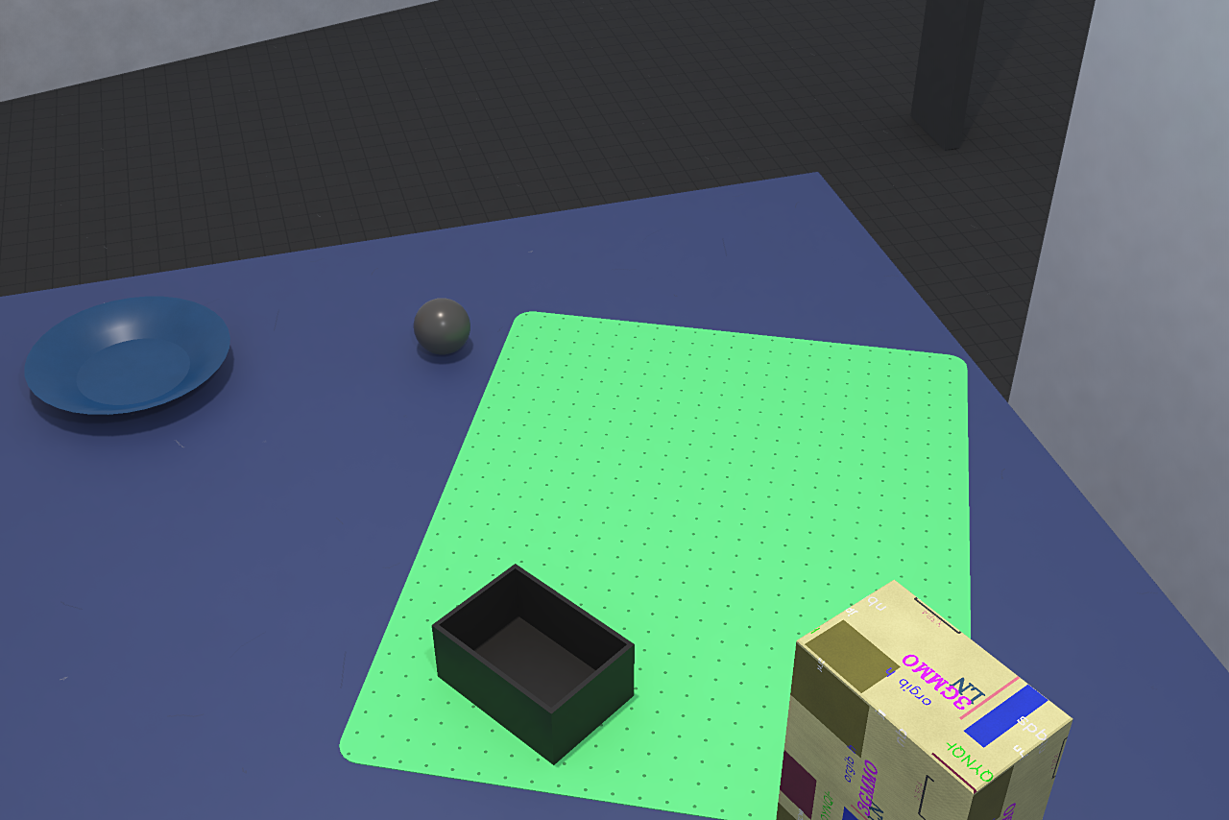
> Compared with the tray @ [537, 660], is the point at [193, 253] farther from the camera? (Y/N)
Y
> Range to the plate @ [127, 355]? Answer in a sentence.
The range from the camera to the plate @ [127, 355] is 107.9 centimeters.
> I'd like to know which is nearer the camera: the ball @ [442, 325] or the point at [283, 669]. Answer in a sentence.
In the depth comparison of the ball @ [442, 325] and the point at [283, 669], the closer one is the point at [283, 669].
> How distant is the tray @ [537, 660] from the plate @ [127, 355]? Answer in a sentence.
The Euclidean distance from the plate @ [127, 355] to the tray @ [537, 660] measures 44.2 centimeters.
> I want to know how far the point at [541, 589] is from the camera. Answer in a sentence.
From the lens, the point at [541, 589] is about 83.5 centimeters away.
